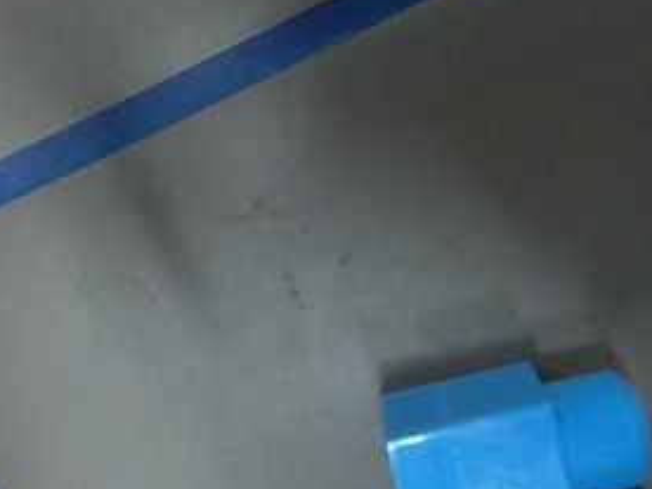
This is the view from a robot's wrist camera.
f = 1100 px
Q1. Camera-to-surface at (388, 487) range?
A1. 26.9 centimetres

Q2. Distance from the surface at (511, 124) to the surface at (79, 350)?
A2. 11.5 centimetres

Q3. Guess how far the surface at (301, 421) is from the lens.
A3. 26.6 centimetres

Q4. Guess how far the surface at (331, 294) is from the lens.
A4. 26.0 centimetres

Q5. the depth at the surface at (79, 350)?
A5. 26.4 centimetres

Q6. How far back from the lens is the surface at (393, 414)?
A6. 24.9 centimetres

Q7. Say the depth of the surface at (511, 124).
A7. 24.9 centimetres

